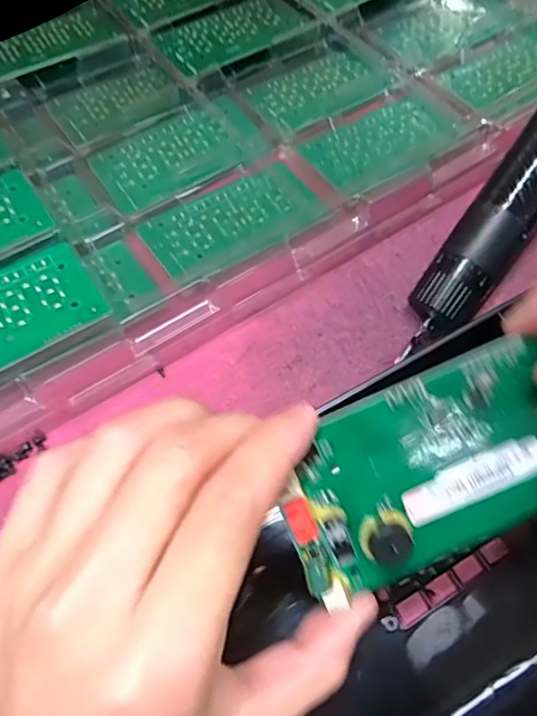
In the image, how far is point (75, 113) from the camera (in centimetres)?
38.3

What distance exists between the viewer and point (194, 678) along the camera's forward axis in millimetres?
122

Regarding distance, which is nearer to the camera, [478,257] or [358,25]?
[478,257]

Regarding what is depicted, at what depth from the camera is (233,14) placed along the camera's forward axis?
1.353 ft

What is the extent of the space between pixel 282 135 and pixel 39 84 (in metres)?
0.179

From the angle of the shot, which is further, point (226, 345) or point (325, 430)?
point (226, 345)

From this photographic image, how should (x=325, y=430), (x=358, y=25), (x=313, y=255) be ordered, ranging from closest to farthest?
1. (x=325, y=430)
2. (x=313, y=255)
3. (x=358, y=25)

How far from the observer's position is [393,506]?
17.9cm

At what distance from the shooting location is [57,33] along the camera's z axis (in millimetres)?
408

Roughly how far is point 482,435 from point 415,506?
32mm

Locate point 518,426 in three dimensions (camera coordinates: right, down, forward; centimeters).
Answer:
(8.2, 2.3, 18.1)

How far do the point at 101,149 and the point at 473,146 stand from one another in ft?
0.778

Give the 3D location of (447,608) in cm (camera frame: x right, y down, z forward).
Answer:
(7.8, 10.9, 23.8)

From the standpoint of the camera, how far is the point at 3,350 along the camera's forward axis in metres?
0.276

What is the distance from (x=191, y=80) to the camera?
0.375 meters

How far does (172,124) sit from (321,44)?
0.128 metres

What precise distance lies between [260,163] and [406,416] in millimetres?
231

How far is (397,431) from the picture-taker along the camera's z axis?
0.176 m

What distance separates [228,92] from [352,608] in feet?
1.126

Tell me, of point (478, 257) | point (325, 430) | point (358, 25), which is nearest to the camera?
point (325, 430)

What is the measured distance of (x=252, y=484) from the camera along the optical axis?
140 mm

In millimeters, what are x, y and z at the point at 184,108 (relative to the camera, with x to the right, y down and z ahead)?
(-57, -170, 379)
